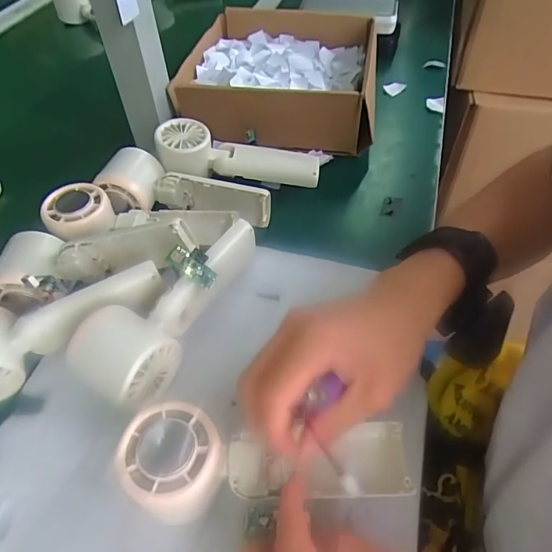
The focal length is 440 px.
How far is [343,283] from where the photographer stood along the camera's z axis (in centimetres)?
38.4

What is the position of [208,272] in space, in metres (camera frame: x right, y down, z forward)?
(-0.049, -0.003, 0.320)

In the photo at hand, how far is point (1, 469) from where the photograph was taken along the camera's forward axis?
0.287m

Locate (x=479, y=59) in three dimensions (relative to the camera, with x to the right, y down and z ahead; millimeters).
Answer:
(333, -355, 728)

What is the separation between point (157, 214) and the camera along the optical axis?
409 millimetres

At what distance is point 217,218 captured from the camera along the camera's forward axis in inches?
16.21

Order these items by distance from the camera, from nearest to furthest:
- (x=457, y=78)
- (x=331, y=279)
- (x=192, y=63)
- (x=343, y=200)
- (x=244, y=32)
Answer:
(x=331, y=279) < (x=343, y=200) < (x=192, y=63) < (x=244, y=32) < (x=457, y=78)

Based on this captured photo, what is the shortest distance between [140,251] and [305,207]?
177 millimetres

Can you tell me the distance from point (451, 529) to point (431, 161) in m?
0.353

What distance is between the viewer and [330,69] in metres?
0.552

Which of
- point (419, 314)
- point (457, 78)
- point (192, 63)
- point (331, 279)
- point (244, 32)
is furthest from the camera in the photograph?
point (457, 78)

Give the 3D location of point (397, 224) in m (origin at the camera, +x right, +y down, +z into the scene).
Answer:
(0.123, -0.053, 0.451)

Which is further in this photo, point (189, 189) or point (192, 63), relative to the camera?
point (192, 63)

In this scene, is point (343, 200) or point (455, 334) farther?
point (343, 200)

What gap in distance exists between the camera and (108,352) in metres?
0.283

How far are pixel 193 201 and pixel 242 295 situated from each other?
12.3 centimetres

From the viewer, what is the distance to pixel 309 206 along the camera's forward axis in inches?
17.82

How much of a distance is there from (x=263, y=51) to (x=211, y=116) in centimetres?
15.2

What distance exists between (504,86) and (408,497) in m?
0.783

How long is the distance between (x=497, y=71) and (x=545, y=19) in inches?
3.99

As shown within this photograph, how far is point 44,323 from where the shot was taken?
0.312 metres

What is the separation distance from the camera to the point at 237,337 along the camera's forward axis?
1.132 feet

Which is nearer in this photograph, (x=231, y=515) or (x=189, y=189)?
(x=231, y=515)
